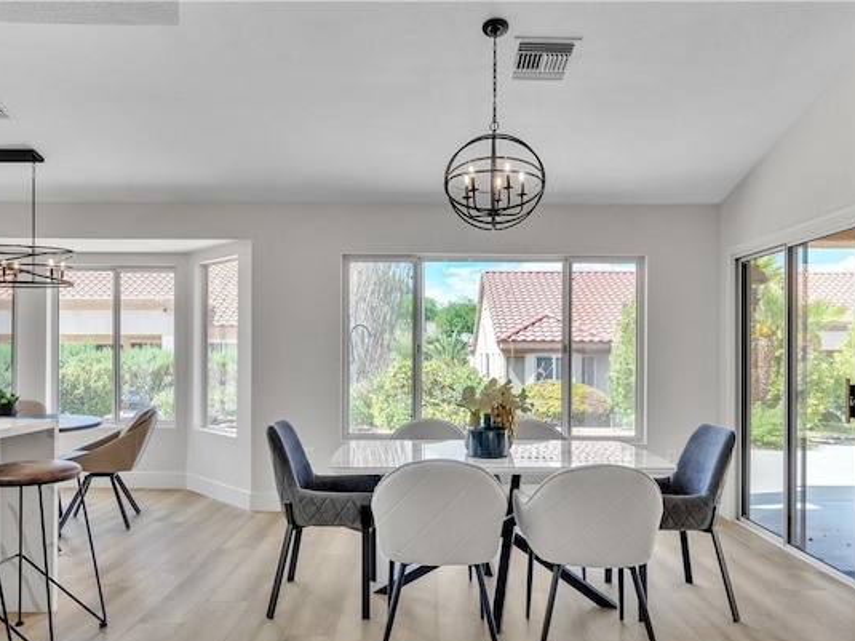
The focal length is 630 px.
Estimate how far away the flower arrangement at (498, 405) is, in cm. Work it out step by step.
Endpoints: (462, 390), (527, 410)
Actual size ≈ 33.0 cm
Size in pixels = √((527 - 462)² + (410 - 390)²) = 68 px
Distance from the camera = focal length · actual size / size in pixels = 630 · 33.0 / 68 = 305.7 cm
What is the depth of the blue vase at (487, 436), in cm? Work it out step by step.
Endpoints: (466, 439), (508, 440)
Actual size ≈ 20.3 cm
Size in pixels = √((508 - 466)² + (440 - 439)²) = 42 px
Distance from the camera = focal length · actual size / size in pixels = 630 · 20.3 / 42 = 304.5 cm
